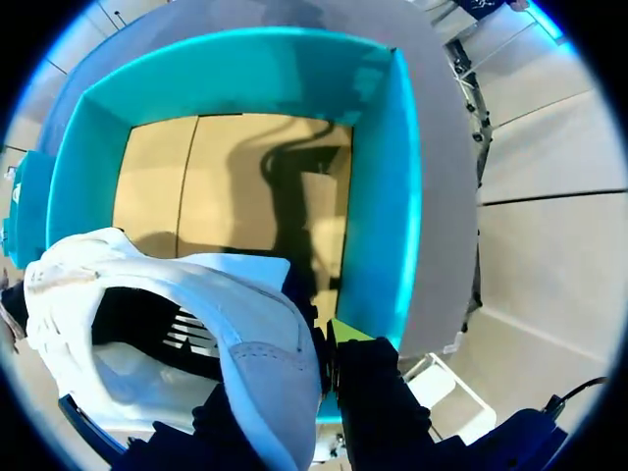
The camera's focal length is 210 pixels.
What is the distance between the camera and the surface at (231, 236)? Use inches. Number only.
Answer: 9.0
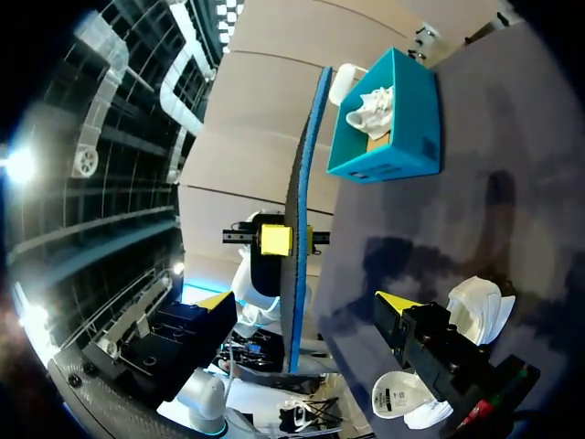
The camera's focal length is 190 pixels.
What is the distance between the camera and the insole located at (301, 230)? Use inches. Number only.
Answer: 4.3
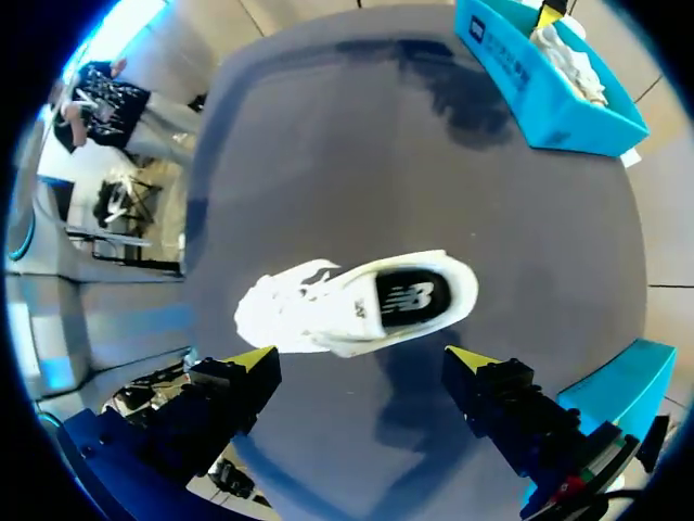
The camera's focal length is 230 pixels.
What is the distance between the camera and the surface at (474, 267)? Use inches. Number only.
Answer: 10.6
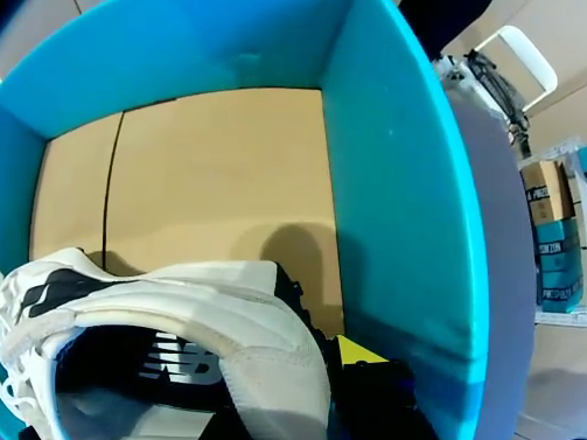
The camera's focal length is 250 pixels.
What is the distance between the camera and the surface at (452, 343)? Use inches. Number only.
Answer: 2.6
